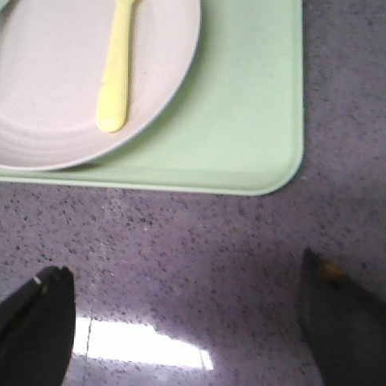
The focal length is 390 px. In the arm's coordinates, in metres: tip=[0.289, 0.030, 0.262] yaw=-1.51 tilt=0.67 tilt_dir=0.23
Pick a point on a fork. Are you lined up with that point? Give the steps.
Fork: at (115, 73)
Going straight down, the gripper lands at: (215, 299)
Gap right in the image ≈ -0.065 m
Gap up in the image ≈ 0.163 m
Image right, in the arm's axes = (cos(yaw), sin(yaw)) = (cos(-1.51), sin(-1.51)) = (0.061, -0.998)
Image up, in the arm's axes = (-sin(yaw), cos(yaw)) = (0.998, 0.061)
Move = gap right × image right + gap up × image up = -0.065 × (0.061, -0.998) + 0.163 × (0.998, 0.061) = (0.159, 0.075) m
Goal = tip + move = (0.289, 0.030) + (0.159, 0.075) = (0.448, 0.105) m
Distance to move = √(0.159² + 0.075²) = 0.176 m
Lined up (within 0.02 m)? 0.176 ≥ 0.02, so no
